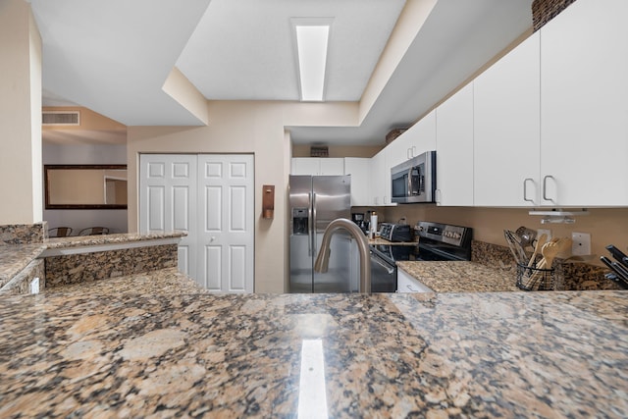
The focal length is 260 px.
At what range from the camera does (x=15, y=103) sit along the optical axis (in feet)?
4.59

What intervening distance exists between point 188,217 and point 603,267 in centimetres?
360

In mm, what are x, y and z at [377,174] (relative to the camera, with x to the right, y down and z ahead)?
(837, -467, 3457)

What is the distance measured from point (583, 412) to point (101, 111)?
3.75 meters

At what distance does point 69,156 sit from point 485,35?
6.12 meters

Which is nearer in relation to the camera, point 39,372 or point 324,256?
point 39,372

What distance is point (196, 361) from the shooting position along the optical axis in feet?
1.05

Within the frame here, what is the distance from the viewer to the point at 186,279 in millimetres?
1475

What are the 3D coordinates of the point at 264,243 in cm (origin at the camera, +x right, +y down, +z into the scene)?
(-62, 43, 329)

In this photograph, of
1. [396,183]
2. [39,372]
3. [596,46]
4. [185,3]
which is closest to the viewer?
[39,372]

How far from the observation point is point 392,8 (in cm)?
173

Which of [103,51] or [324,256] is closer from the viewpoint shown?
[324,256]

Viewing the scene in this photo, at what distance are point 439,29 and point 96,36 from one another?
2067 millimetres

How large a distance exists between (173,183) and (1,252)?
2.30 metres

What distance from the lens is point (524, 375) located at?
0.30m

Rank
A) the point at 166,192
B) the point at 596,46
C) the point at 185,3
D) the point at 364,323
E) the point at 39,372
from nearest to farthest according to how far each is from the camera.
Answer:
the point at 39,372, the point at 364,323, the point at 596,46, the point at 185,3, the point at 166,192

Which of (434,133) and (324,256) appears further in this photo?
(434,133)

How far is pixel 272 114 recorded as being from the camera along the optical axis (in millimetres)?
3240

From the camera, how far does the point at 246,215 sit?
3.35 meters

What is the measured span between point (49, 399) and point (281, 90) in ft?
10.1

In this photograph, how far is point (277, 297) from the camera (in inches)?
21.3

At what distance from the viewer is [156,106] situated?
263cm

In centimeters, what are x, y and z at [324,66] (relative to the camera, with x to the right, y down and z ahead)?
(10, -134, 244)
